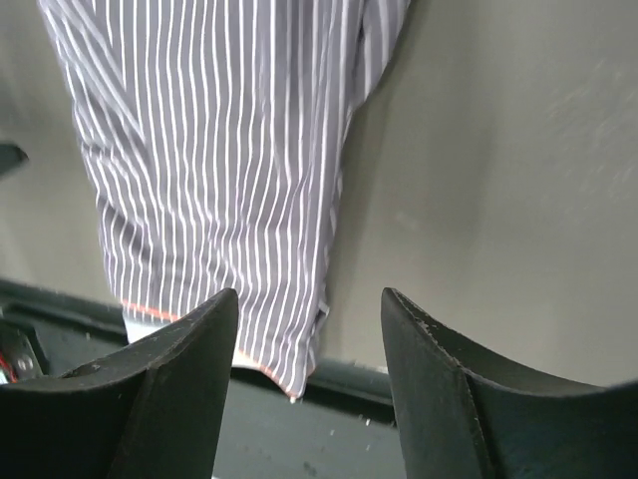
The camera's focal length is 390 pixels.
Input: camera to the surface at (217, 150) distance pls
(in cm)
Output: 20.1 cm
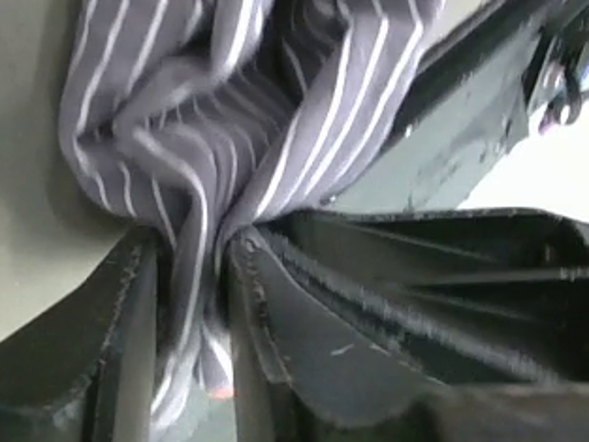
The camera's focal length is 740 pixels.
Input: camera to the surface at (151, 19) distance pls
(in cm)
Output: 13.0 cm
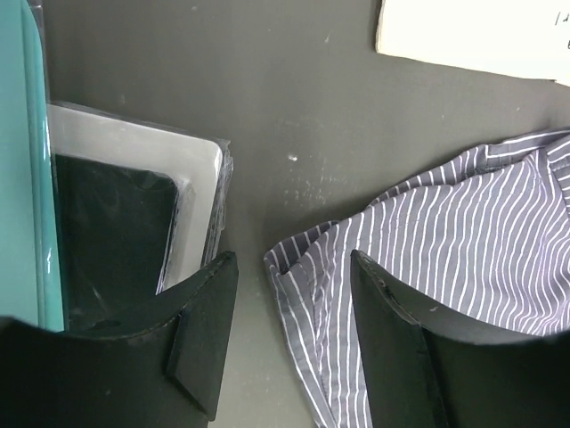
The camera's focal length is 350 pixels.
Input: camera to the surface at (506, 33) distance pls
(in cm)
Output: 16.2 cm
